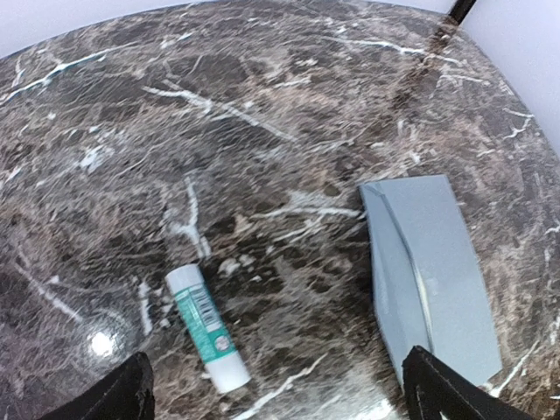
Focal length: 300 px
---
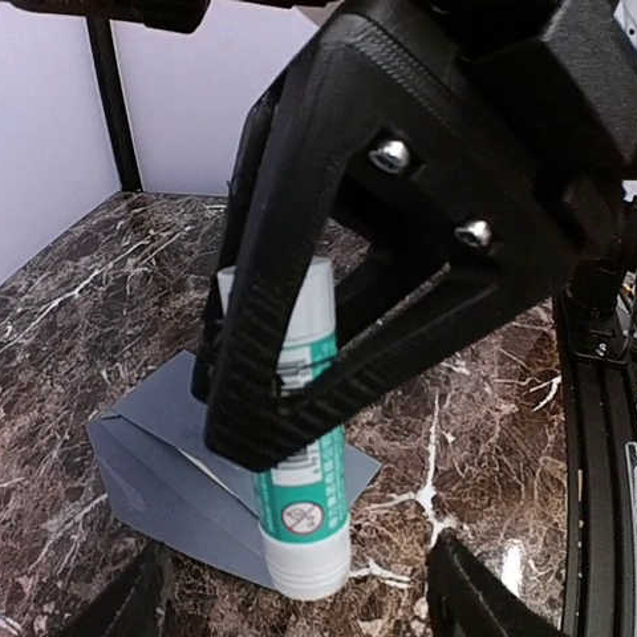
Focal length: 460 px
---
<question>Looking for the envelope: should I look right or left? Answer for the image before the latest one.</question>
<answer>Right.</answer>
